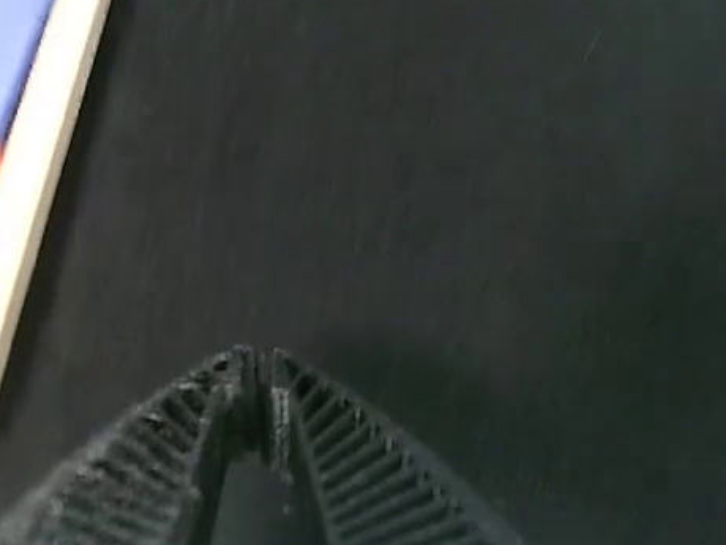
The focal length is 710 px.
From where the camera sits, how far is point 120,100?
0.159m

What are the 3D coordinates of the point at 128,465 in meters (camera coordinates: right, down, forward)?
(-0.032, 0.026, 0.096)

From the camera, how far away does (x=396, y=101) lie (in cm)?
17.2

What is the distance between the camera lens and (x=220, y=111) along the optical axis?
0.534 feet

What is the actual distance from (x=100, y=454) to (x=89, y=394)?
0.171 feet

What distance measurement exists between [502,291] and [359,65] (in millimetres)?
64

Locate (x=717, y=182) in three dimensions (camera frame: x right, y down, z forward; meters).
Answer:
(0.087, -0.022, 0.185)

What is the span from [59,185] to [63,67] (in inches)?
1.06

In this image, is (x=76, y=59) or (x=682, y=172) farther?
(x=682, y=172)

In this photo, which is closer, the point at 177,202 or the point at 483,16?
the point at 177,202

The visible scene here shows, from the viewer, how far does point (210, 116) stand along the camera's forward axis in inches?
6.37

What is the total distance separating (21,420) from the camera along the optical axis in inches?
5.55

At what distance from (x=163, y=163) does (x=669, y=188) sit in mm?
122

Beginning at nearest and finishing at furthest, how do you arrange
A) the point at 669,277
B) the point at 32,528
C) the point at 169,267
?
1. the point at 32,528
2. the point at 169,267
3. the point at 669,277

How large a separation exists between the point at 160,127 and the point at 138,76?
0.013 metres

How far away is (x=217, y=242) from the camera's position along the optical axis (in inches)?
6.11

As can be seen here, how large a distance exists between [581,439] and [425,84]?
8.9 centimetres

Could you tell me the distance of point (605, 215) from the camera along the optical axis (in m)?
0.176

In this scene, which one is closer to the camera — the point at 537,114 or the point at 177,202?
the point at 177,202

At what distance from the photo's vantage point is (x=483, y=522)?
0.297 feet

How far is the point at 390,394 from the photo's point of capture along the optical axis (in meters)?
0.156

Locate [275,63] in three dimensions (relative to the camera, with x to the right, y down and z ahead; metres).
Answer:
(-0.021, -0.050, 0.168)

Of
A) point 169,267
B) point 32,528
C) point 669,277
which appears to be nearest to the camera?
point 32,528
